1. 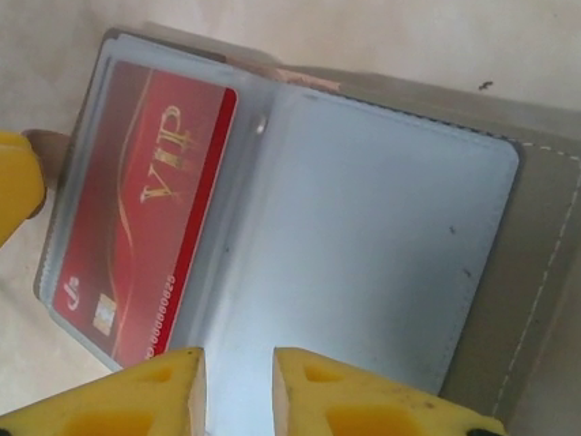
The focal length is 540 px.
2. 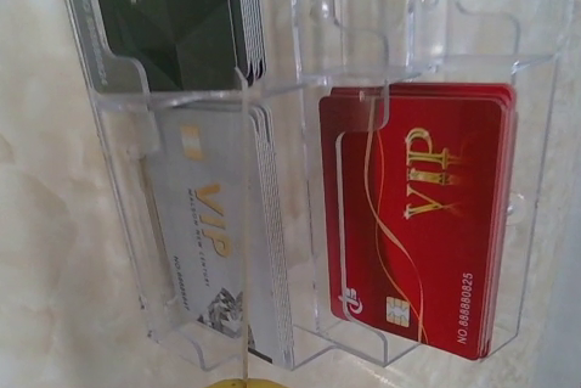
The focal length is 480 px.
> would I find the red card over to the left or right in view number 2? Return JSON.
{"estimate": "right"}
